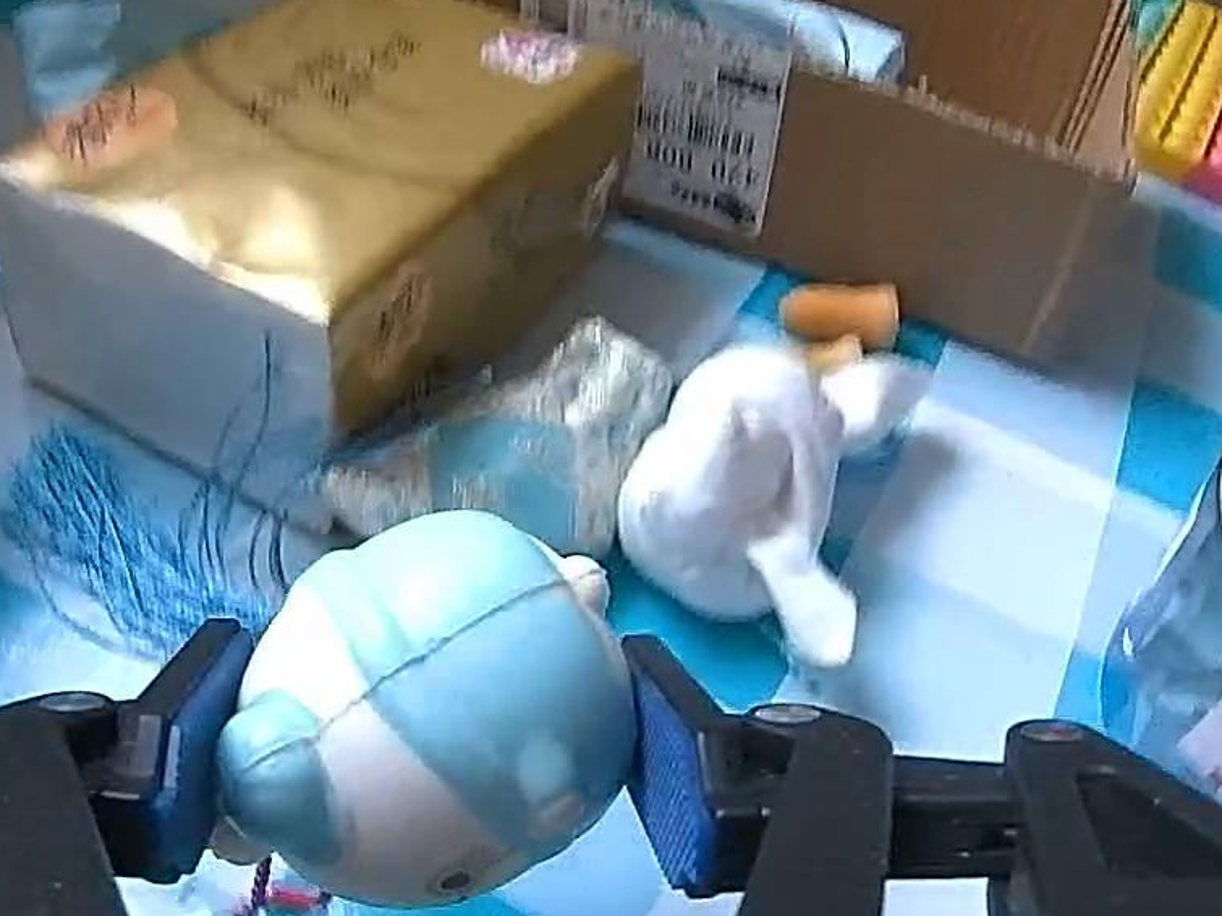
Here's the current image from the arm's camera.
Centring the brown cardboard box at (975,190) horizontally in the frame: does it need to travel right or left? -> left
Which horizontal direction does the corrugated cardboard box at (327,204) take toward the brown cardboard box at (975,190) in this image, right or left? -> right
Looking at the gripper camera image, is the corrugated cardboard box at (327,204) narrower than 9 centimetres? (yes/no) -> no
